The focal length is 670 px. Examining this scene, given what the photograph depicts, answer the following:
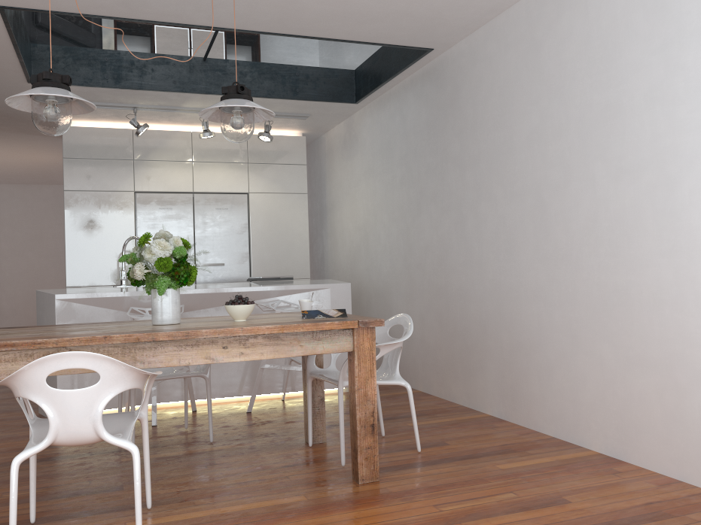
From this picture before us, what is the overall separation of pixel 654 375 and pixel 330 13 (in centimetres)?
269

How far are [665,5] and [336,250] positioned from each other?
460 cm

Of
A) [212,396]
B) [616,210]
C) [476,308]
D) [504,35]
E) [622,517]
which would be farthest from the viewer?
[212,396]

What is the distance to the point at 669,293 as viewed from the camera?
2892 mm

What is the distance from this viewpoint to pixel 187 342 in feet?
9.06

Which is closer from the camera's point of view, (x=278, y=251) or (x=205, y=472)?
(x=205, y=472)

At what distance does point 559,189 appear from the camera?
3.59m

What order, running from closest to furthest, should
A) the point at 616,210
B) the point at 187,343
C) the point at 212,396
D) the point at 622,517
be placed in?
the point at 622,517
the point at 187,343
the point at 616,210
the point at 212,396

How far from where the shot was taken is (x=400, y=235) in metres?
5.54

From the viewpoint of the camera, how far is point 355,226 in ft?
21.5

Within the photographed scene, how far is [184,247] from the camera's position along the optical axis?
3206 mm

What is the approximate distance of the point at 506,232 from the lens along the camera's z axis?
13.4 ft

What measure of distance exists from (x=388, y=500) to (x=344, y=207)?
437 centimetres

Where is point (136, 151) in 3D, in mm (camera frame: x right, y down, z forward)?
(-2101, -1092, 6592)

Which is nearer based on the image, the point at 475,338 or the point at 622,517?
the point at 622,517

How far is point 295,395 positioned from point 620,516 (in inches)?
122

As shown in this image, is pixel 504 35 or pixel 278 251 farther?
pixel 278 251

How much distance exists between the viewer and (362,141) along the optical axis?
631cm

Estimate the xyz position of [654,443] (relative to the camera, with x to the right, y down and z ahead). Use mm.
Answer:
(1373, 817, 2997)

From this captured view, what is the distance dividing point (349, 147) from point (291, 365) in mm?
2734

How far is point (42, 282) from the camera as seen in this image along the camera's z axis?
10475 mm

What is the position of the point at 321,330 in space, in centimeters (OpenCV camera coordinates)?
(-13, 30, 296)

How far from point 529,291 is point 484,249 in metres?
0.55
